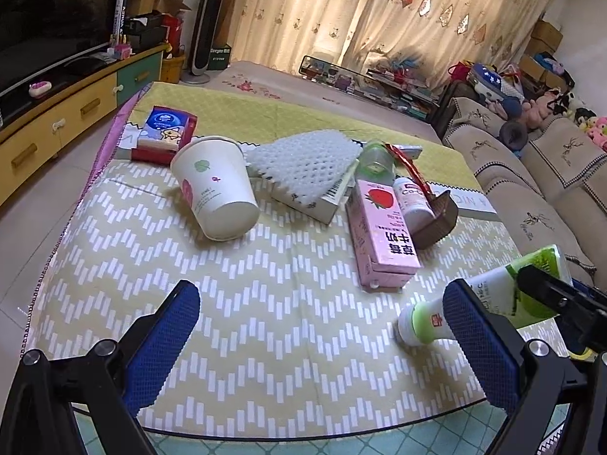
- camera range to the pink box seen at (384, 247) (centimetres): 28
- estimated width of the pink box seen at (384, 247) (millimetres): 59
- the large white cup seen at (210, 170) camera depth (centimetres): 26
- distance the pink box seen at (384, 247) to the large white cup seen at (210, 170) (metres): 0.18
